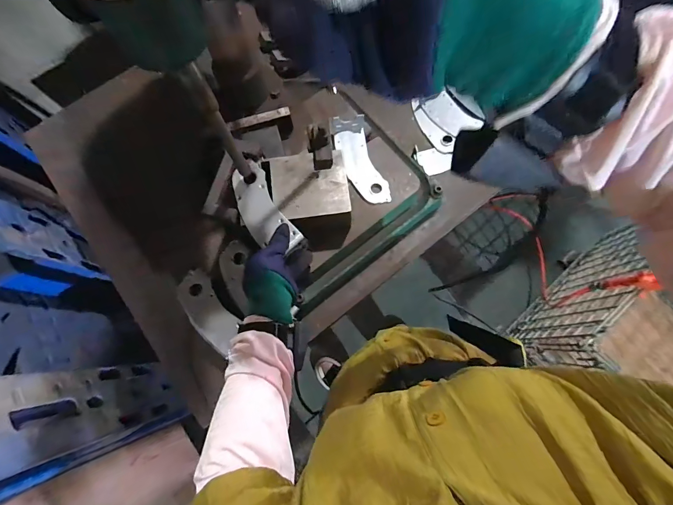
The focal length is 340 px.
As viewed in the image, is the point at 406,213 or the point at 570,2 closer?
the point at 570,2

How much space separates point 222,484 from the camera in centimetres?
30.9

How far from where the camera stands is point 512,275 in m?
1.36

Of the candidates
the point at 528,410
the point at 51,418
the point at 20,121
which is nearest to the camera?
the point at 528,410

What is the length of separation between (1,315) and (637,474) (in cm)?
99.6

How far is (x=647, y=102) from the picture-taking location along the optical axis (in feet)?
0.54

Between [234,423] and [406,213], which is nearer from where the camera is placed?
[234,423]

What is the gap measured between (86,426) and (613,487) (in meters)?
0.73

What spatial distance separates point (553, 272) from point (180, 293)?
1.41 meters

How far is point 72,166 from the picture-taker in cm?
70.3

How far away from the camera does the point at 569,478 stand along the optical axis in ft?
0.60

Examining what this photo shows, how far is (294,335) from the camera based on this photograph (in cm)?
48.2

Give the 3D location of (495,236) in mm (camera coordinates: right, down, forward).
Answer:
(661, -65, 1402)

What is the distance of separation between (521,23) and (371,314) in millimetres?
1276

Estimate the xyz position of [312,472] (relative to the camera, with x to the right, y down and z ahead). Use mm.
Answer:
(-17, 161, 246)

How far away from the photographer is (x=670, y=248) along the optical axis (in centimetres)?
23.4

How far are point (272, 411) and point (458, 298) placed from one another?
114.9 centimetres

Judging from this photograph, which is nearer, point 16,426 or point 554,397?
point 554,397

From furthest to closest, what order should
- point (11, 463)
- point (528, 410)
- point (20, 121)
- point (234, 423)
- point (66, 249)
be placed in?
1. point (20, 121)
2. point (66, 249)
3. point (11, 463)
4. point (234, 423)
5. point (528, 410)

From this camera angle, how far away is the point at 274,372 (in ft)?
1.38

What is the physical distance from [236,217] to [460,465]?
45.8cm

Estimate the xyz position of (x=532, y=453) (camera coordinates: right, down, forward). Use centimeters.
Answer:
(11.7, 12.0, 20.2)

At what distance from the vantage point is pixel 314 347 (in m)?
1.32
